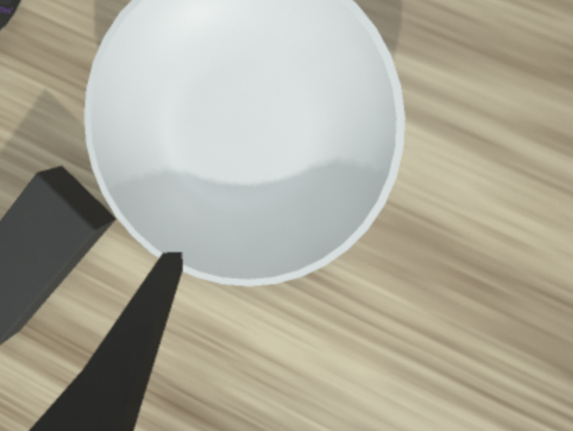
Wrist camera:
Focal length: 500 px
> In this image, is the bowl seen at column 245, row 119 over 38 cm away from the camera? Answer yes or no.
no
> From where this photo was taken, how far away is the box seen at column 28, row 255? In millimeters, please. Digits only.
233
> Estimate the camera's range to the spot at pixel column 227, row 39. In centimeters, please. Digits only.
21
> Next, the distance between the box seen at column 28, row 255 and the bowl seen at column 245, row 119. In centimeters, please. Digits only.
12
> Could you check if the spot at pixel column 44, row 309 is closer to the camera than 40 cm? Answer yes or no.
yes
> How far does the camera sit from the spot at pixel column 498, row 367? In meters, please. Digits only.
0.24
